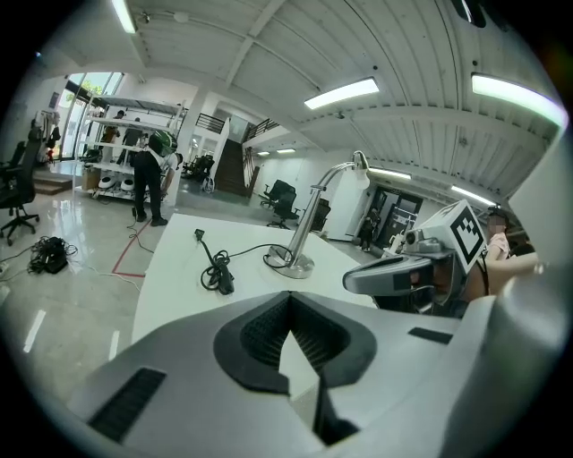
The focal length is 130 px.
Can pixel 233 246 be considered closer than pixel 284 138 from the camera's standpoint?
Yes

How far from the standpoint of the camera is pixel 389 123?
1.80m

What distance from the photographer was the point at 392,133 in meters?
2.01

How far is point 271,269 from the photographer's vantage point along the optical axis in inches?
14.15

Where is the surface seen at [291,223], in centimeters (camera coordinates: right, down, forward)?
(11.0, -12.9, 387.0)

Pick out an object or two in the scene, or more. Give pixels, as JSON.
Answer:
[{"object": "black cord", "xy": [215, 267]}]

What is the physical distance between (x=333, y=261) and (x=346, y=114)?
286.6cm

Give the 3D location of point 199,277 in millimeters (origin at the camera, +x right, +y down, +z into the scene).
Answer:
(-177, 101, 233)

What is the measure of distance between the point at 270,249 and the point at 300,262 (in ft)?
0.33

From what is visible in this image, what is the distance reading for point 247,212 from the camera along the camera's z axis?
3.43 m

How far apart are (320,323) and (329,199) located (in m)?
3.99

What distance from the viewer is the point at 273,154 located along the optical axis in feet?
15.97

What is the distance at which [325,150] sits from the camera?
12.529 ft

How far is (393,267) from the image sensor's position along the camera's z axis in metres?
0.13

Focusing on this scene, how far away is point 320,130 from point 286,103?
1120mm

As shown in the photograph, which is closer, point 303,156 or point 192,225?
point 192,225

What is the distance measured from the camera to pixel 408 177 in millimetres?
2565

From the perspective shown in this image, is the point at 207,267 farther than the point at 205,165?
No
